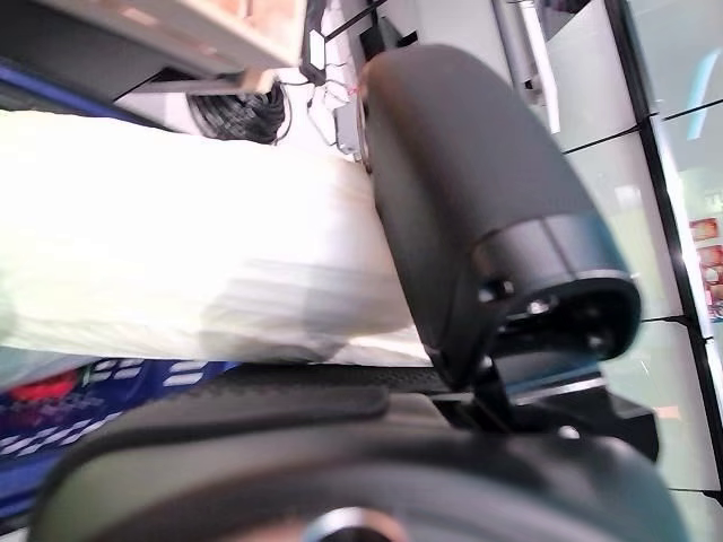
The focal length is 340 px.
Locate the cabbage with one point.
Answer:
(170,244)

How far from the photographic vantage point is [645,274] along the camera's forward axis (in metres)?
1.632

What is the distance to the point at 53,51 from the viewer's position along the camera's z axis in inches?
11.46

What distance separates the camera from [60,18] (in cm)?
25.2

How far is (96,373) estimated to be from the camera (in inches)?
17.59
